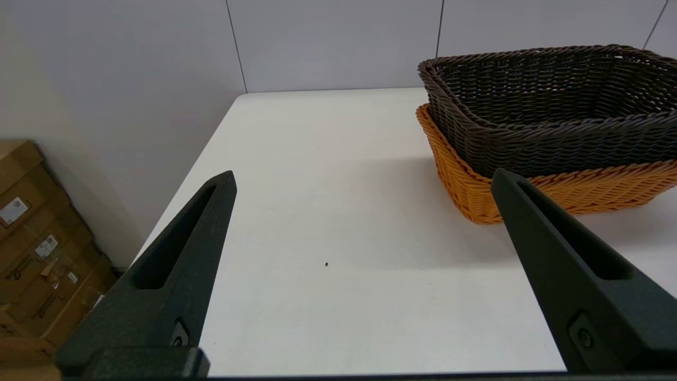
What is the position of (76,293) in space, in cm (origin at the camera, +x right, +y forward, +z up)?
(-79.7, 100.7, -29.4)

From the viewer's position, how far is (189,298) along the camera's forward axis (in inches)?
3.15

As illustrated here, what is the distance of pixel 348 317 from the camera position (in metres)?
0.319

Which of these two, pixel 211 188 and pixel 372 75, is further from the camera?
pixel 372 75

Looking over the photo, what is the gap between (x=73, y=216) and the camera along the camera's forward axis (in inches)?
39.13

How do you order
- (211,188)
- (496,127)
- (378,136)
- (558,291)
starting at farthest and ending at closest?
(378,136)
(496,127)
(211,188)
(558,291)

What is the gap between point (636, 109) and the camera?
43.3 centimetres

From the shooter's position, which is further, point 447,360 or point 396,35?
point 396,35

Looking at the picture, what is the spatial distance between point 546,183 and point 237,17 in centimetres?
58.5

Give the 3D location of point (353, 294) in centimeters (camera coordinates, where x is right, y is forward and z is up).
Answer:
(0.9, 33.7, -9.8)

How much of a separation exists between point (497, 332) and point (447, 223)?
138mm

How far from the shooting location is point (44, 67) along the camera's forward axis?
69.9cm

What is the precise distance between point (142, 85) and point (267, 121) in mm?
324

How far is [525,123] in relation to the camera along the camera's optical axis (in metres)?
0.484

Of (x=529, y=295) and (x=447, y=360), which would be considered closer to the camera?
(x=447, y=360)

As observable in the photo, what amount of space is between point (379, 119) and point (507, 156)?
0.311 m

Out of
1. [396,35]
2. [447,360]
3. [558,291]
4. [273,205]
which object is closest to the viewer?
[558,291]

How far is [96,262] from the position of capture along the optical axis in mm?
1087

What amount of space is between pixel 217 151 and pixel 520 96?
0.456m

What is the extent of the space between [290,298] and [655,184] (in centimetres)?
40.3

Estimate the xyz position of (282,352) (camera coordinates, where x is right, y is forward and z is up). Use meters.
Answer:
(-0.054, 0.295, -0.136)

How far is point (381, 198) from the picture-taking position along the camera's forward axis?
44.5 cm

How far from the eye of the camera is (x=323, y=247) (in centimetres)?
38.4
